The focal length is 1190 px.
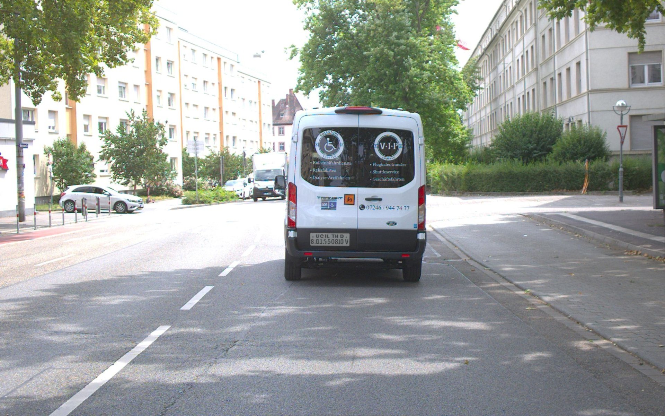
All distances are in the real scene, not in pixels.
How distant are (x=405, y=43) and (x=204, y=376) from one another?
63.7 meters

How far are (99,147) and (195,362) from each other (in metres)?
64.5

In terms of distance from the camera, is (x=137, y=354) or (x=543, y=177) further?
(x=543, y=177)

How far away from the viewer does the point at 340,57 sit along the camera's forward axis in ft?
245

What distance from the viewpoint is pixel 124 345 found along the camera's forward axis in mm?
11003

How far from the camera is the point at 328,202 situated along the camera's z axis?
52.4ft

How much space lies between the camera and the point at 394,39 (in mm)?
71890

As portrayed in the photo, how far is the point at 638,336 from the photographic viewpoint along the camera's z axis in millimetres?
11377

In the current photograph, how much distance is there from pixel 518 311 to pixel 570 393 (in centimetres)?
499

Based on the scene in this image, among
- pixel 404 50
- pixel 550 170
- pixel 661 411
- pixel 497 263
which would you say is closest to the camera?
pixel 661 411

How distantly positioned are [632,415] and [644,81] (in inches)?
2019

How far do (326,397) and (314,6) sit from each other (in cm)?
6683

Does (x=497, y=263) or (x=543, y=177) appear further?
(x=543, y=177)

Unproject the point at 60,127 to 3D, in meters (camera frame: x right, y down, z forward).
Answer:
(-16.69, -4.70, 73.52)

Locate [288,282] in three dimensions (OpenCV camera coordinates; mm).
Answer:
(-592, 1111, 16862)

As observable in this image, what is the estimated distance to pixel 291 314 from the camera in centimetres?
1315

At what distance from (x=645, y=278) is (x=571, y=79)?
54096mm

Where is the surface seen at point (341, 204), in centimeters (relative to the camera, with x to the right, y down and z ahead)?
(15, 1, 1593)

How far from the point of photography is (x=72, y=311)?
44.5 feet

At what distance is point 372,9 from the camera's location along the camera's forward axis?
75.0m

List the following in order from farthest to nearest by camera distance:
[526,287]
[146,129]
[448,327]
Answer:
[146,129]
[526,287]
[448,327]

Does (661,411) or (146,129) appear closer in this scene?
(661,411)

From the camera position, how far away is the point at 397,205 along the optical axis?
52.5ft
